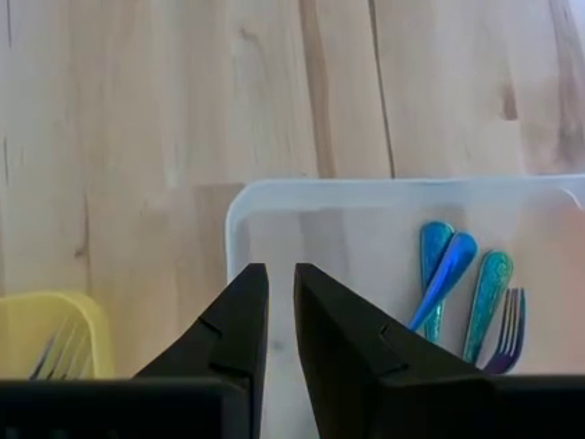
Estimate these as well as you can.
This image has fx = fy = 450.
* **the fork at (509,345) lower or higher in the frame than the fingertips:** Lower
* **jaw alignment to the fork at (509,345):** Right: 5.4 inches, then down: 4.2 inches
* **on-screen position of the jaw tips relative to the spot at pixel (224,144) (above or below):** Below
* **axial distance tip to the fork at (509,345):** 4.6 inches
